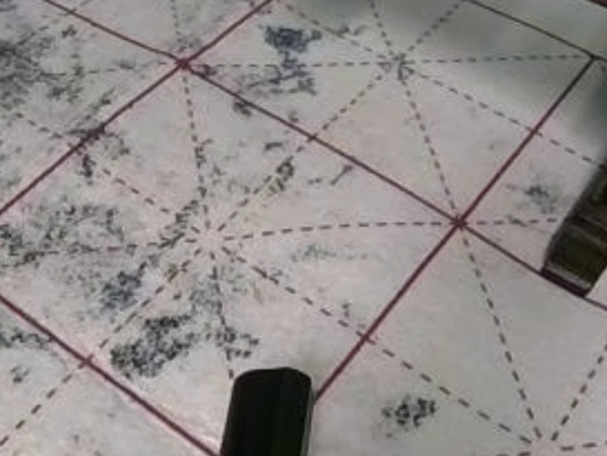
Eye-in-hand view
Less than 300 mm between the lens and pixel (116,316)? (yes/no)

Yes.

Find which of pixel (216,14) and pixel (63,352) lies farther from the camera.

Pixel (216,14).

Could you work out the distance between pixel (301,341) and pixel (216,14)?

133 mm.

